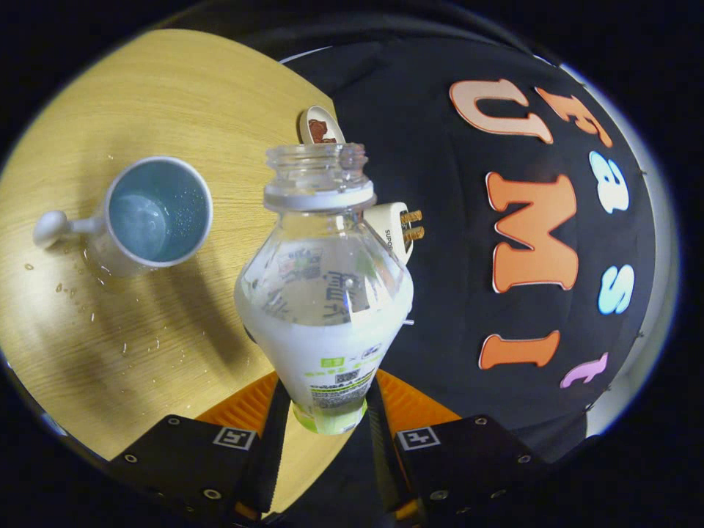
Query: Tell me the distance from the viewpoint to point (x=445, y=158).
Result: 591 millimeters
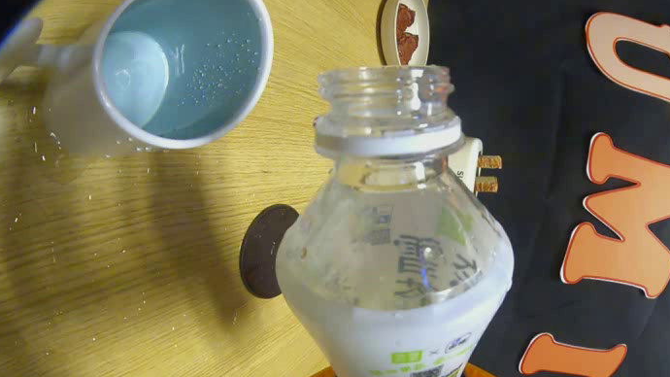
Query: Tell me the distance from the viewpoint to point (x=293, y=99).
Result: 325 millimeters
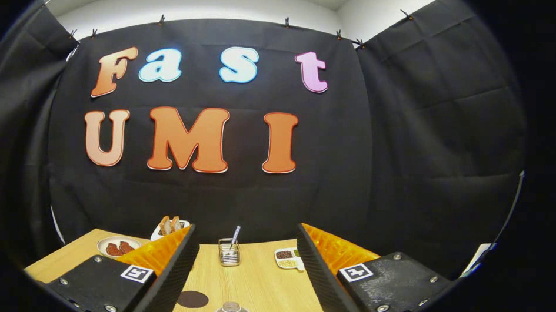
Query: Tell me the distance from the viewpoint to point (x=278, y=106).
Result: 836 millimeters
